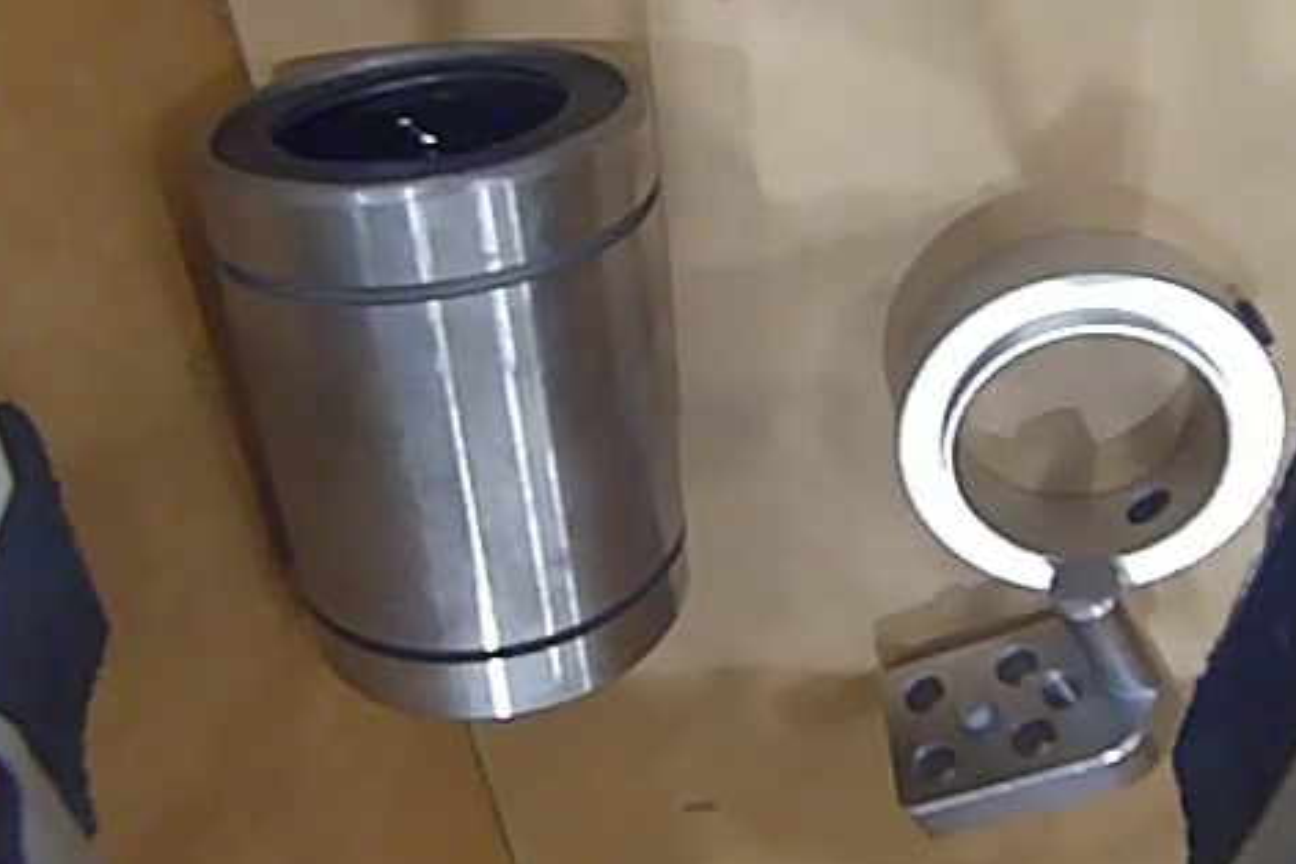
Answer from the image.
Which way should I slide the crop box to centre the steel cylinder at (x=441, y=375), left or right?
left
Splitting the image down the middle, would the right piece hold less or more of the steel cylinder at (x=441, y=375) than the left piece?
less
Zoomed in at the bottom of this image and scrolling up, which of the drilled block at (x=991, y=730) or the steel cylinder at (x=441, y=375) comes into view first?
the drilled block
